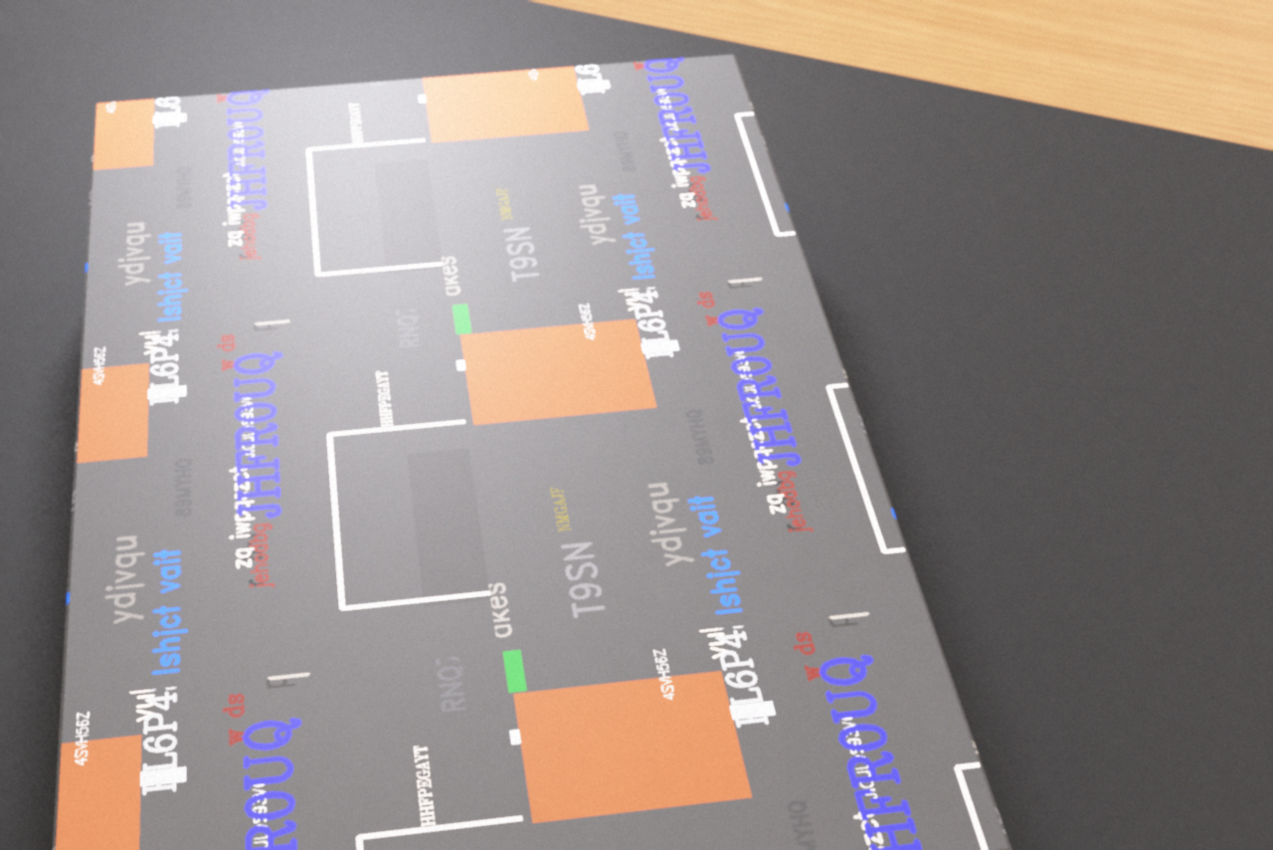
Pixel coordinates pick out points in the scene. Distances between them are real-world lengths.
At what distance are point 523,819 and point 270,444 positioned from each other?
0.13 meters

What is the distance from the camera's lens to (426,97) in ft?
2.09

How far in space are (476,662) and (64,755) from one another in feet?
0.28

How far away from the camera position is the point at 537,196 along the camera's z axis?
600 mm

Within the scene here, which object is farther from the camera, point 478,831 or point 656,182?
point 656,182

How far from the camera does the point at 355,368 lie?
0.55 m

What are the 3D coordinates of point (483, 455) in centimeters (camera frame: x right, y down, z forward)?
(-3.6, 0.7, 52.1)

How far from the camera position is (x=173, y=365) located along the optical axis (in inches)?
21.48

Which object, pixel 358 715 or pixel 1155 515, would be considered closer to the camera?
pixel 358 715

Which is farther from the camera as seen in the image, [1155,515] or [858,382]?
[858,382]

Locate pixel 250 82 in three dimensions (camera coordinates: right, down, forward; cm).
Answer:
(-12.9, -11.5, 74.3)

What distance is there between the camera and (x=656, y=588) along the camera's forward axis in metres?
0.49

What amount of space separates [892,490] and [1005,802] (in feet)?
0.35

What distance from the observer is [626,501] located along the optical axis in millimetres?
510

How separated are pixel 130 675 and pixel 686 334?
0.17 metres

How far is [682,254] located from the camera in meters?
0.58

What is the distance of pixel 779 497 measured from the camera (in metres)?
0.51

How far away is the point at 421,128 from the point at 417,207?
0.124 ft

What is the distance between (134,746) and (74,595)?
4.8cm

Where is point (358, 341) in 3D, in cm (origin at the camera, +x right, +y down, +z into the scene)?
(-6.9, -2.1, 55.3)

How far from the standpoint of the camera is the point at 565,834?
43.7cm

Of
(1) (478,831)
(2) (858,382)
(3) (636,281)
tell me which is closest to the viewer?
(1) (478,831)

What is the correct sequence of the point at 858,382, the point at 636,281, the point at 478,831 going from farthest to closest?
1. the point at 858,382
2. the point at 636,281
3. the point at 478,831
